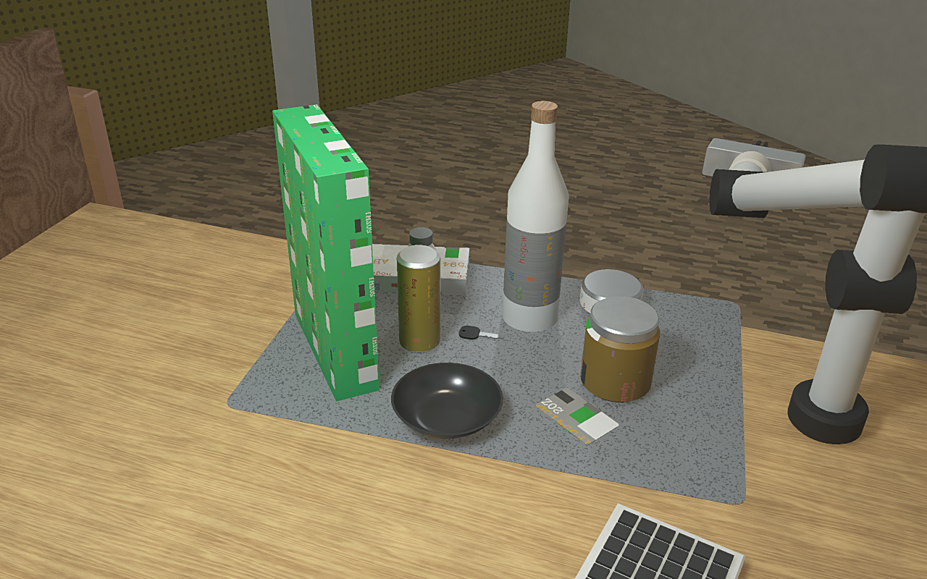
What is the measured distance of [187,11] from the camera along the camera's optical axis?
367.8 cm

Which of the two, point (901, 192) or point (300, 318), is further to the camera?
point (300, 318)

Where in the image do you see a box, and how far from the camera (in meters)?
[329,247], 0.896 meters

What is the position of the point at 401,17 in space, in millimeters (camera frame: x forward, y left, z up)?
(4330, 315, 1385)

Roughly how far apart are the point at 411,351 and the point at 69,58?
119.27 inches

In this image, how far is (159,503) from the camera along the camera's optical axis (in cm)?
87.1

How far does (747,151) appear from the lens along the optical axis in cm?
123.5

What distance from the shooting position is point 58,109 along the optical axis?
132.2cm

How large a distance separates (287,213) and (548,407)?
39.5cm

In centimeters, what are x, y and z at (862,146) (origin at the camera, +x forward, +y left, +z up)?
(376.9, -176.8, 63.4)

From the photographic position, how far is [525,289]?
3.604ft

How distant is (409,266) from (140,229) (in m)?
0.563

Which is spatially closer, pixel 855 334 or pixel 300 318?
pixel 855 334

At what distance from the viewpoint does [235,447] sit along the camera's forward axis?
941 millimetres

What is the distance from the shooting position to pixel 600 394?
3.311ft

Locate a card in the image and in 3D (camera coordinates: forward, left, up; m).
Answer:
(577,415), at (0.992, -0.133, -0.147)

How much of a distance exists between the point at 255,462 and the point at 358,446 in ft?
0.367

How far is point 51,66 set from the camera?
1292 mm

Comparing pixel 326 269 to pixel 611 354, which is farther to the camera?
pixel 611 354
